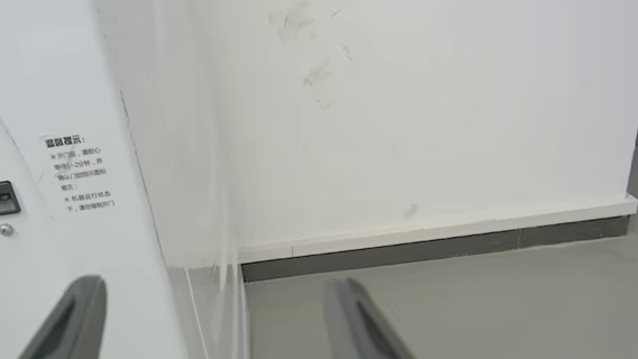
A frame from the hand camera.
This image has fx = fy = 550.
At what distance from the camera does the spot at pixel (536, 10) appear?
88.4 centimeters
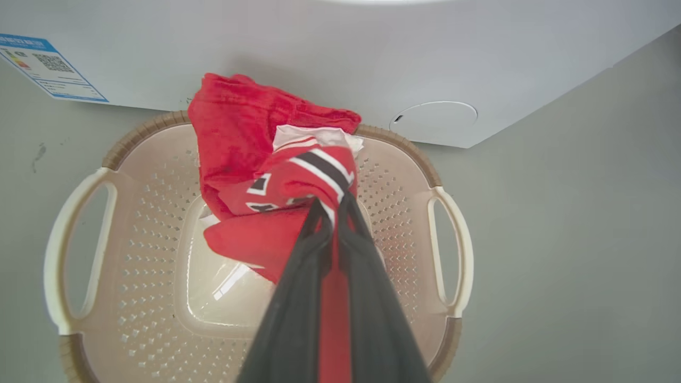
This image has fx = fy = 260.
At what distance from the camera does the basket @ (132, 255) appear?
23.0 centimeters
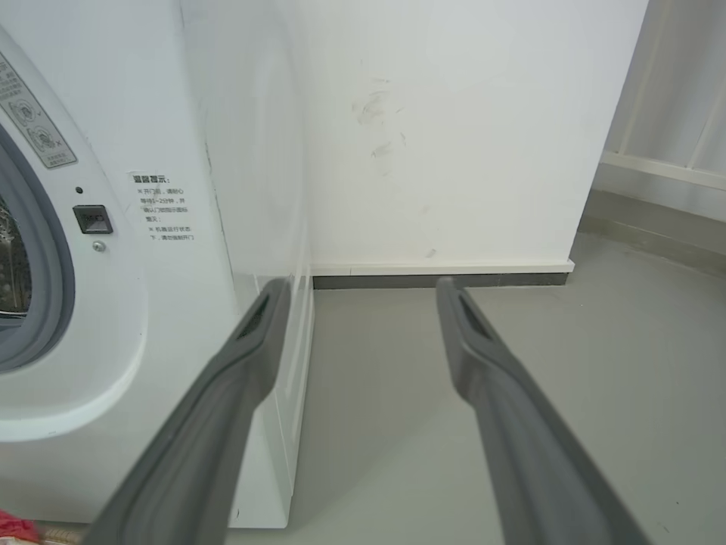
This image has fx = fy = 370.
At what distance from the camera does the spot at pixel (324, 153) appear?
80.9 centimeters
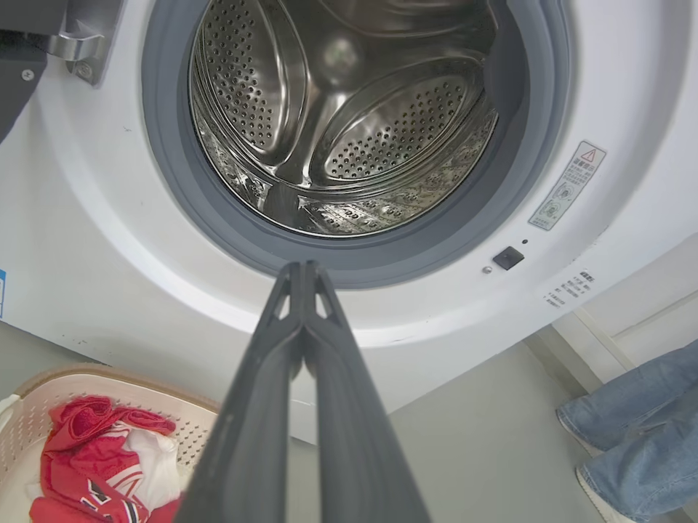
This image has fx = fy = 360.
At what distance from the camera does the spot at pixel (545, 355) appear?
163.9 centimeters
